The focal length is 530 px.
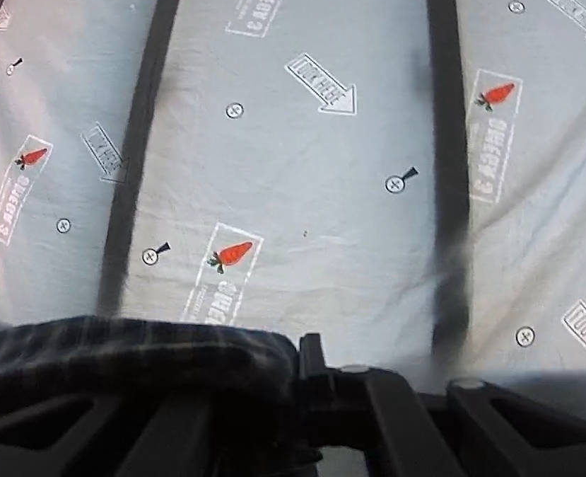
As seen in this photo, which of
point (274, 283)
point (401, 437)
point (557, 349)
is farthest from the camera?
point (274, 283)

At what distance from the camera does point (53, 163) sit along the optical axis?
91.4 cm

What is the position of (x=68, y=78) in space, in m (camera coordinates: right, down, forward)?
(-0.458, -0.320, 0.963)

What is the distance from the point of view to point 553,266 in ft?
2.263

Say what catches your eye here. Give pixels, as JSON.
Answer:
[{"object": "dark plaid garment", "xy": [59, 376]}, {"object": "sheet-covered window", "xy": [320, 149]}]

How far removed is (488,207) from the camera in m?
0.734

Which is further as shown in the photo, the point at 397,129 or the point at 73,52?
the point at 73,52

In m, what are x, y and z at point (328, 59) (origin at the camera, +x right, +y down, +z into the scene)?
(0.060, -0.302, 0.853)

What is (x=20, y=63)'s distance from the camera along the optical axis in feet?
3.315

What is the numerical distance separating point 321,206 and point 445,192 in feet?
0.614

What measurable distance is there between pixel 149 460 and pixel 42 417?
0.024m

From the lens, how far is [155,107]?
0.898m

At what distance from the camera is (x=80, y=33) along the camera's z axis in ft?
3.248

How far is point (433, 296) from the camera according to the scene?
2.360 ft

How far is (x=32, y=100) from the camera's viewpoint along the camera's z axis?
3.183ft

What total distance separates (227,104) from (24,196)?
0.431 meters

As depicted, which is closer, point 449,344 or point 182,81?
point 449,344

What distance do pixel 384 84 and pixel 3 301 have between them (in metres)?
0.777
